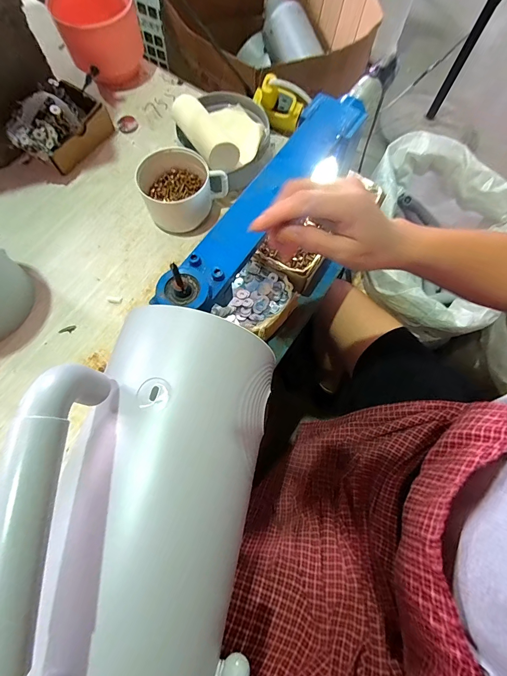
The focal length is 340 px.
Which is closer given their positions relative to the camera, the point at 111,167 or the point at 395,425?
the point at 395,425

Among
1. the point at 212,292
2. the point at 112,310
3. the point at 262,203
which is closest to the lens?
the point at 212,292

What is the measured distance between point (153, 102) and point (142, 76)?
9.6cm

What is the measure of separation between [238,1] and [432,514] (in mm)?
1683

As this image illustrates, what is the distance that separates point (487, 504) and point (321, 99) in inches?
18.37

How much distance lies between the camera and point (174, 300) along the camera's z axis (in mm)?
314

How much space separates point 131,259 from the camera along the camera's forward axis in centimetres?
55.4

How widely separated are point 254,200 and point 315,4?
124.6cm

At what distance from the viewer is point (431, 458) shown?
36.0cm

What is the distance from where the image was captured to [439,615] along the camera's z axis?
243mm

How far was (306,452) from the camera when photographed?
2.225ft

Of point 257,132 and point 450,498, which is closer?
point 450,498

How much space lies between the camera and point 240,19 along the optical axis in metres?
1.278

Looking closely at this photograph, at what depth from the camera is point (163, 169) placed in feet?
1.821

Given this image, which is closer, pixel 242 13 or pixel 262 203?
pixel 262 203

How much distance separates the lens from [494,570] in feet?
0.681

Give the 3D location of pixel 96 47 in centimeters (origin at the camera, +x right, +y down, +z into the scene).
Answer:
(-30.0, -55.3, 64.4)

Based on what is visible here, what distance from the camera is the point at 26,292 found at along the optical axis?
20.40 inches

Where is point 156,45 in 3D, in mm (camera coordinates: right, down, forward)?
(-422, -1280, 1477)

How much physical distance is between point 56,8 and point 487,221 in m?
0.953

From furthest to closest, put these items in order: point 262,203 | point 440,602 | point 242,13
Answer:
point 242,13
point 262,203
point 440,602

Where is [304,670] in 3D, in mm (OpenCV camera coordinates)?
(57, 373, 379)

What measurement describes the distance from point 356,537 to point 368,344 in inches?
12.73
